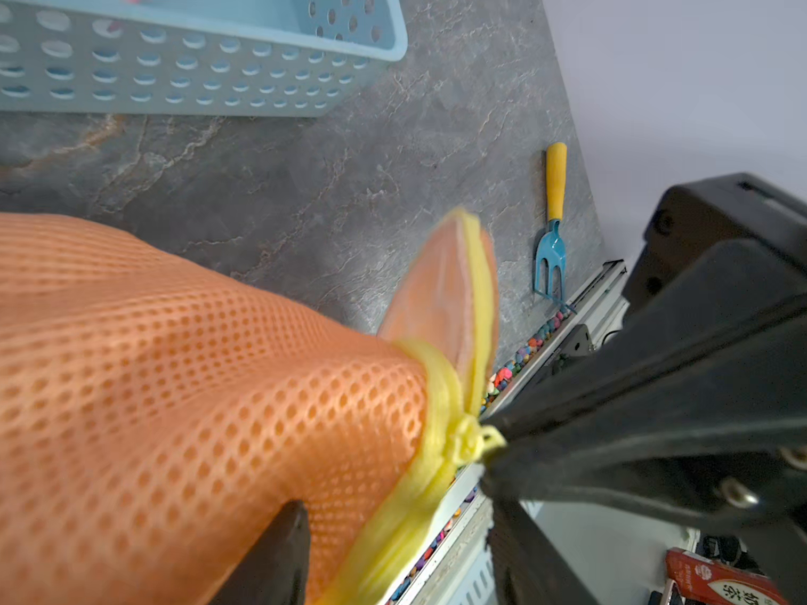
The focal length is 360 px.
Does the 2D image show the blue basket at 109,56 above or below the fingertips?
The blue basket at 109,56 appears above the fingertips in the 2D image.
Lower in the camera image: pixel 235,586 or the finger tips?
In the camera image, pixel 235,586 appears lower than the finger tips.
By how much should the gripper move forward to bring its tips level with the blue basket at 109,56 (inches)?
Still 4.3in.
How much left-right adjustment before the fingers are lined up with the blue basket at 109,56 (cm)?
Maybe 11.5cm to the left.
